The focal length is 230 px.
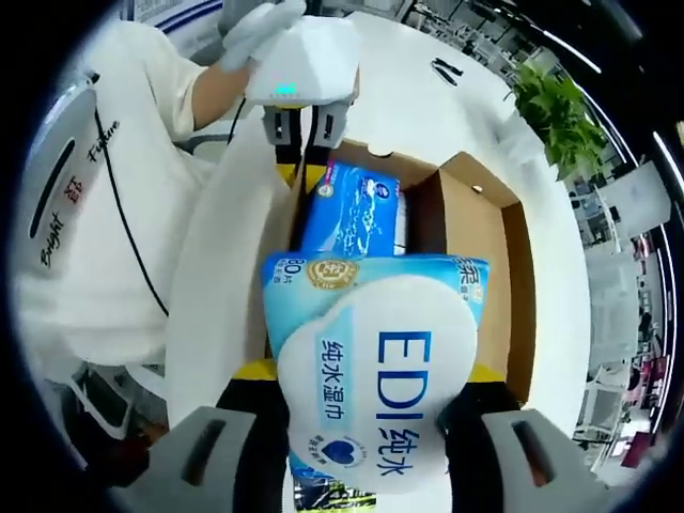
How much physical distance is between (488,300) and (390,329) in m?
0.22

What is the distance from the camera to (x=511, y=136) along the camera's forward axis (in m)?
0.47

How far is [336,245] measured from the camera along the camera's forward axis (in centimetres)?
21.4

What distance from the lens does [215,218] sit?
240 mm

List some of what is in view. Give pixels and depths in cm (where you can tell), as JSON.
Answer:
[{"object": "white table", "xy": [428, 102], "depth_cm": 45.6}, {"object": "green plant", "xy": [556, 118]}, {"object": "dark blue tissue pack", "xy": [352, 210], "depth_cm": 22.9}, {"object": "open cardboard shoe box", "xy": [502, 278], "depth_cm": 26.2}]

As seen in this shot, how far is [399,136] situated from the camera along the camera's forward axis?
0.37 metres

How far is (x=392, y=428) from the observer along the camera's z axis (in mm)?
67

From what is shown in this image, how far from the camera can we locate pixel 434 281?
2.84 inches

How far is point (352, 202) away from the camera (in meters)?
0.23

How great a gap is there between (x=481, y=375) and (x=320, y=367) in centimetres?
6.6

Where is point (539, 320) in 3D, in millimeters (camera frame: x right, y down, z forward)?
(403, 133, 373)

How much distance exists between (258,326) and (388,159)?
23.9 centimetres

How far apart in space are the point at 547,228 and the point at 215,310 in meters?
0.79

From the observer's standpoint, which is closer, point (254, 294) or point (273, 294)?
point (273, 294)

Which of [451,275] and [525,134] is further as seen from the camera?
[525,134]

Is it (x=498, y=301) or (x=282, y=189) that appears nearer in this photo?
(x=498, y=301)

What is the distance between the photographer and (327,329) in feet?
0.24

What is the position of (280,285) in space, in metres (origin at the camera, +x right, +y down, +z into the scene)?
(-0.031, 0.010, 0.085)
